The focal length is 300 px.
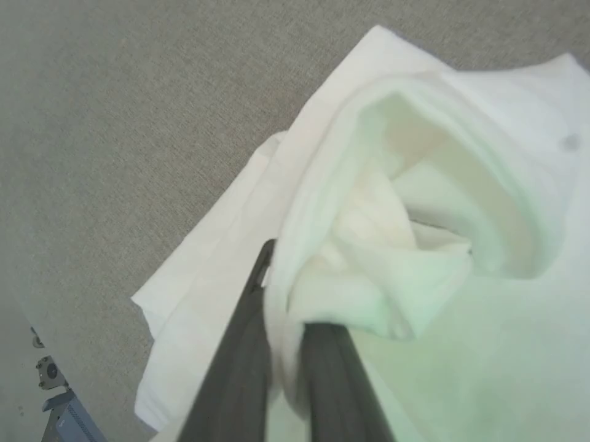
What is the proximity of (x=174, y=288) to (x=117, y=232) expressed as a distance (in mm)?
50

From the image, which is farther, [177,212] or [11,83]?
[11,83]

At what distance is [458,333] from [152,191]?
0.547ft

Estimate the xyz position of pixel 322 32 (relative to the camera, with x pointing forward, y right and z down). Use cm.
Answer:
(15.6, 1.5, -9.9)

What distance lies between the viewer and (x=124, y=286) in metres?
0.16

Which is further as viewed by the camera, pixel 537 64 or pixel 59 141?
pixel 59 141

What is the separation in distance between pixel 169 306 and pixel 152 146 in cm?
9.1

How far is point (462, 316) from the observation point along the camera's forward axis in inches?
5.19

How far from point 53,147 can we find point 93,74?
0.188ft

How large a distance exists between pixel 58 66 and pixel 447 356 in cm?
30.6

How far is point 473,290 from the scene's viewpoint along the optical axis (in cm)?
13.0

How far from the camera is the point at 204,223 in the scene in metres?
0.15

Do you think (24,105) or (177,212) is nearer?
(177,212)

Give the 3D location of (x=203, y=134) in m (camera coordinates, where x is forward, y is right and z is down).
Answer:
(0.162, -0.050, -0.048)

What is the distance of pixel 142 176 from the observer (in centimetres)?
16.8

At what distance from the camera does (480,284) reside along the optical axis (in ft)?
0.42

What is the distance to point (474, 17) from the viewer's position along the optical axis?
14.2 centimetres

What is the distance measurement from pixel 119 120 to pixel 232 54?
8.2 cm

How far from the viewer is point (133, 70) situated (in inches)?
7.20

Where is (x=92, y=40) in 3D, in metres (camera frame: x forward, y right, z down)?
(0.202, -0.145, -0.130)

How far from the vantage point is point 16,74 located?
217 mm
